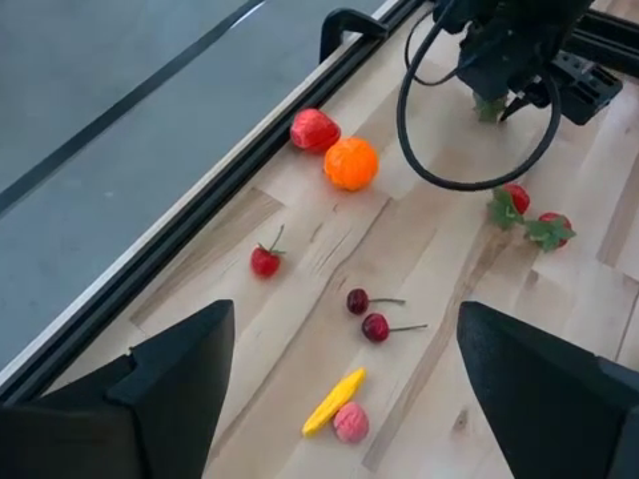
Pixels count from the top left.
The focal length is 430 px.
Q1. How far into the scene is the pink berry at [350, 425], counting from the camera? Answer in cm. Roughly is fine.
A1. approx. 31 centimeters

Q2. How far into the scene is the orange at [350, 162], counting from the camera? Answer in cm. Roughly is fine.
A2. approx. 41 centimeters

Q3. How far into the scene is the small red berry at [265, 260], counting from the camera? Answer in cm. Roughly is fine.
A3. approx. 38 centimeters

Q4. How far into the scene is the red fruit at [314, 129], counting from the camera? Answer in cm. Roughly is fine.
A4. approx. 43 centimeters

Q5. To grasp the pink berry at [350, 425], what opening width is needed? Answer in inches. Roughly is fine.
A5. approx. 1 inch

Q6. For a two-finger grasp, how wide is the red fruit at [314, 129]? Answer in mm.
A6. approx. 45 millimeters

